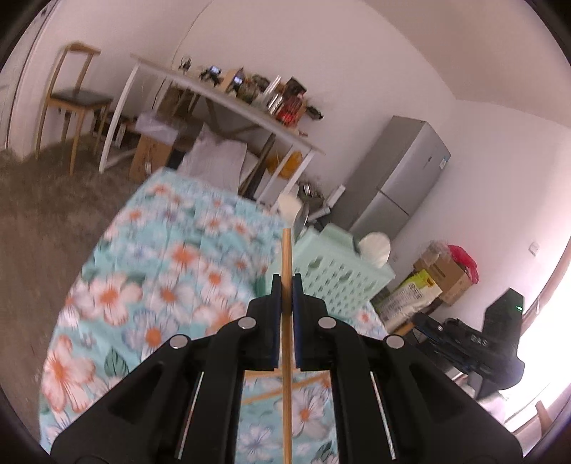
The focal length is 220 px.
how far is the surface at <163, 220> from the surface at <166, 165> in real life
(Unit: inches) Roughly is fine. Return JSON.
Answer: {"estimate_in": 45}
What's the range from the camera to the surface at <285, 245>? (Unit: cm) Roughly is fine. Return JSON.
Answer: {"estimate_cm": 14}
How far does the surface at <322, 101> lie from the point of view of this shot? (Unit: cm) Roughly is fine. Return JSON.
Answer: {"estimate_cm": 204}
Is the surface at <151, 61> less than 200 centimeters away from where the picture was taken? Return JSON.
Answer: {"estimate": true}
